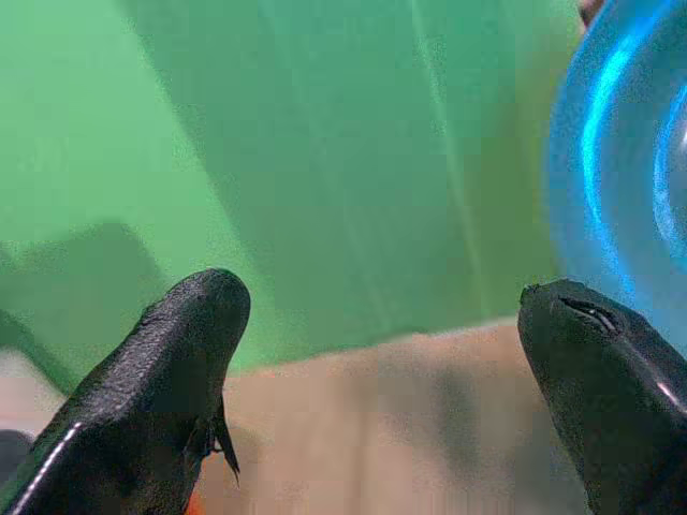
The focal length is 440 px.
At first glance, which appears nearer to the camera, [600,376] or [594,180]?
[600,376]

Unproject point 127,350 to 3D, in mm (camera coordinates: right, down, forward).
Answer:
(-33, 14, 65)

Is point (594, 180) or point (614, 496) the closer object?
point (614, 496)

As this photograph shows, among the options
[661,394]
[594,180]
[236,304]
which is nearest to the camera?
[661,394]

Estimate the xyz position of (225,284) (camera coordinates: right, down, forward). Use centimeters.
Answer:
(-2.5, 0.6, 9.1)

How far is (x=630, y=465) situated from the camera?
64 mm

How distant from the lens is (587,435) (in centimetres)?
7.3

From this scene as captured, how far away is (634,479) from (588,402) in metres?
0.013

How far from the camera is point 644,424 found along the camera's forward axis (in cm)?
6.1

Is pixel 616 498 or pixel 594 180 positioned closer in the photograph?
pixel 616 498

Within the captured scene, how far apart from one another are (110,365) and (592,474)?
0.079m

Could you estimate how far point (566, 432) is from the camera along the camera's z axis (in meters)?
0.079

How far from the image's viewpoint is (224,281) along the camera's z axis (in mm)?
91

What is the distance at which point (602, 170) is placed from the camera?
0.844 feet

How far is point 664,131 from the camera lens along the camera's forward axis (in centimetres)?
25.0

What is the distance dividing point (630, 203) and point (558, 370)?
0.752ft

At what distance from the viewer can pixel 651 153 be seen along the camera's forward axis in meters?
0.256

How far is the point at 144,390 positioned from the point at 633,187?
290 mm

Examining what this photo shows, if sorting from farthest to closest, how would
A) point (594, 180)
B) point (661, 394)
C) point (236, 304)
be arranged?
1. point (594, 180)
2. point (236, 304)
3. point (661, 394)

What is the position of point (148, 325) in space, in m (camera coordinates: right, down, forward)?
(-0.032, 0.011, 0.071)

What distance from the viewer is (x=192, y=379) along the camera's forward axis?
0.071 m

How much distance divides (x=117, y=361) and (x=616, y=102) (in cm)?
27.9
